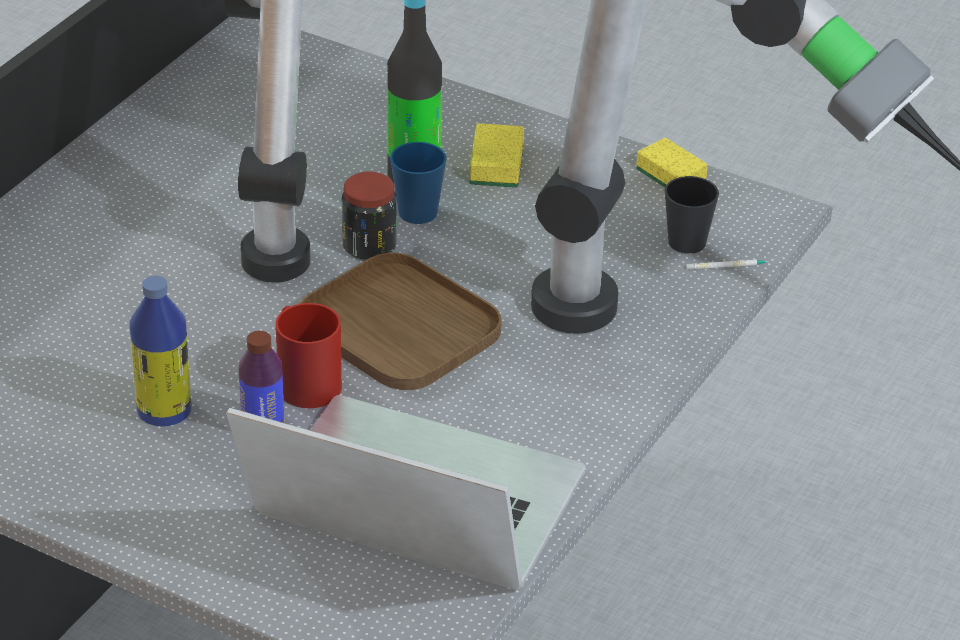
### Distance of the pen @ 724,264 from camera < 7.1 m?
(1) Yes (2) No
1

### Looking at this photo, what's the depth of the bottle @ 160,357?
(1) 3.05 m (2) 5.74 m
1

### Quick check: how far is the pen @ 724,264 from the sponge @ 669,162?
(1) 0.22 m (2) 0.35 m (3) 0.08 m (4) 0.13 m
1

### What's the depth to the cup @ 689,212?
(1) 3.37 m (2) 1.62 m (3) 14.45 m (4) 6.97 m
1

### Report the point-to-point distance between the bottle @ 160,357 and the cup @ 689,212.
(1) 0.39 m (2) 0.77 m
2

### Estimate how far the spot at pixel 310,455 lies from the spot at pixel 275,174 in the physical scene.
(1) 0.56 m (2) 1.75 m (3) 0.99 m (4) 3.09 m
1

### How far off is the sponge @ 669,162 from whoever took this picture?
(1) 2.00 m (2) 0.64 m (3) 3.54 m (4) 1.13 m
3

